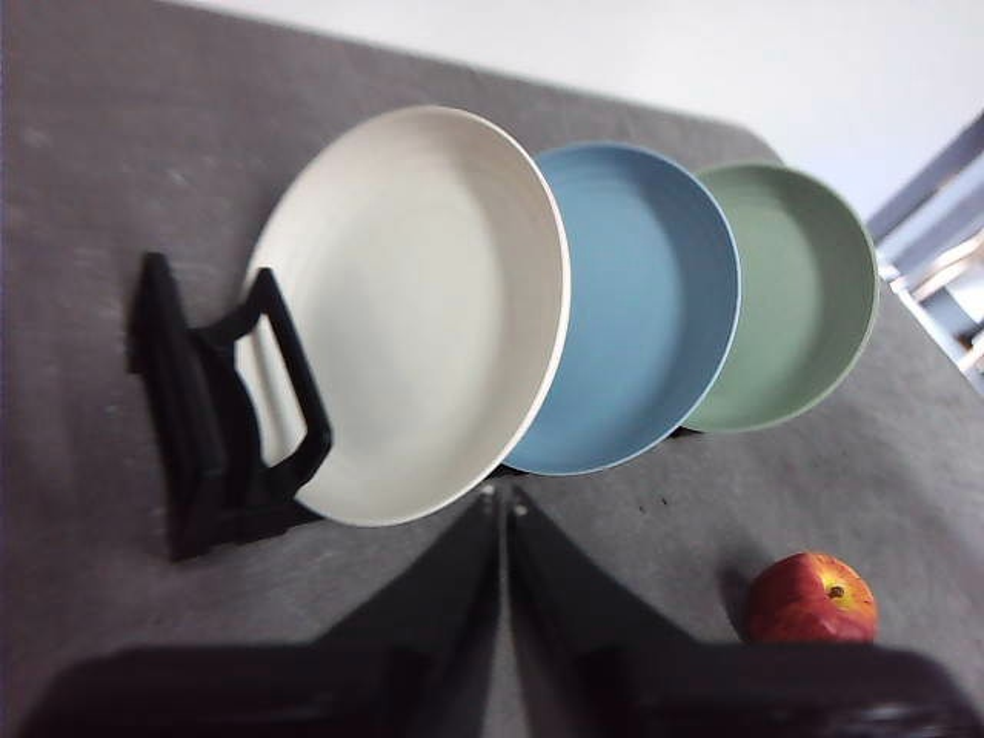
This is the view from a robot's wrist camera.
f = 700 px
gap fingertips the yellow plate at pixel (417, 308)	0.246 m
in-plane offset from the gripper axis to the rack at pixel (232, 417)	left by 0.138 m and down by 0.075 m
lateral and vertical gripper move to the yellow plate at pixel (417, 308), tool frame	left by 0.045 m and down by 0.024 m
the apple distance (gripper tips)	0.367 m
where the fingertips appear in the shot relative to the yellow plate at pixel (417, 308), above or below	below
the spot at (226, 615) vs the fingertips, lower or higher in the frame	lower
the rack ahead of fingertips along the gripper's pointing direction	0.218 m
